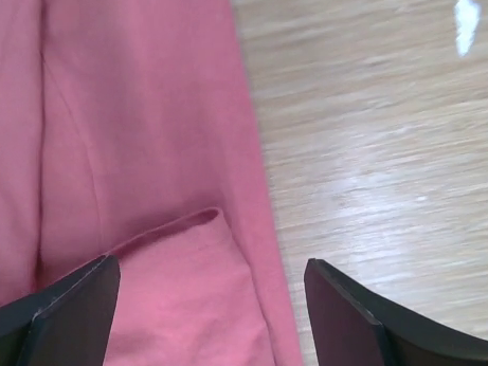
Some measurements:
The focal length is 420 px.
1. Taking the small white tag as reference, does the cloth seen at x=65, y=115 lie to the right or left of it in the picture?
left
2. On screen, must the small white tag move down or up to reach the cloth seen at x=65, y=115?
down
